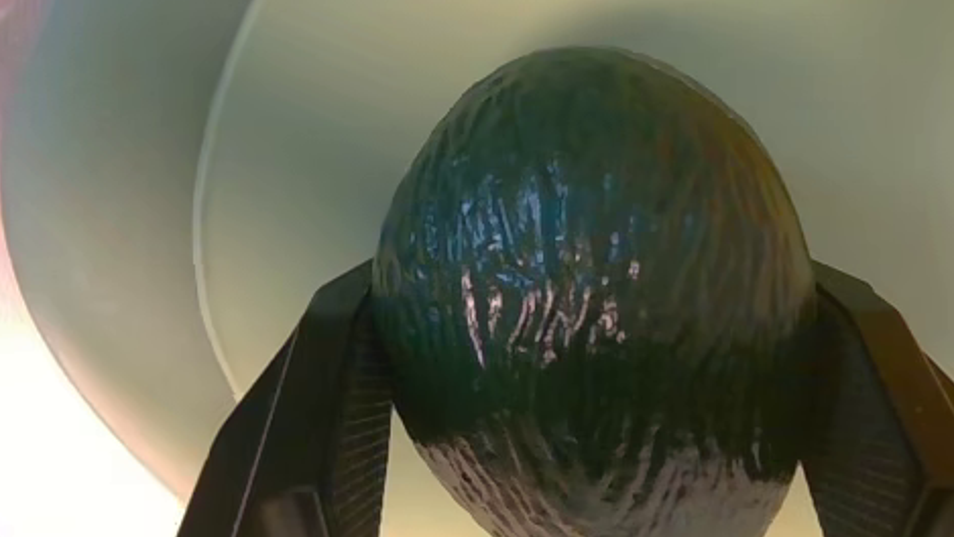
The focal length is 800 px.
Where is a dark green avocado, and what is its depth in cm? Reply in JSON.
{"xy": [597, 287], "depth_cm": 9.1}
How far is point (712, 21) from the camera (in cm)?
13.3
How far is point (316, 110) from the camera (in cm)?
13.4
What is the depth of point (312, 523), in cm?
8.3
